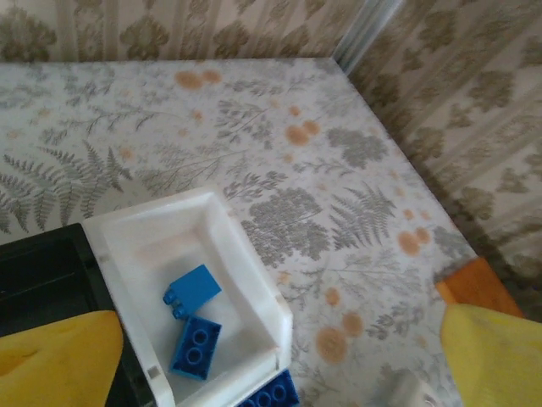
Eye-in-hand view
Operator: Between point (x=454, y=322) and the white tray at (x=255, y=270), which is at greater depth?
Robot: the white tray at (x=255, y=270)
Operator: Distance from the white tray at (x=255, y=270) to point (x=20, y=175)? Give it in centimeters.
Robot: 25.1 centimeters
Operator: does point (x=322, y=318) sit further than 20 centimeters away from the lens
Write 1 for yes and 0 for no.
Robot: 1
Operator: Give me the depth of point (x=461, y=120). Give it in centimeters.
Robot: 57.4 centimeters
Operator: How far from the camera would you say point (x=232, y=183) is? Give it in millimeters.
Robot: 424 millimeters
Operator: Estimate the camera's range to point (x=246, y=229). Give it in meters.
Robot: 0.397 meters
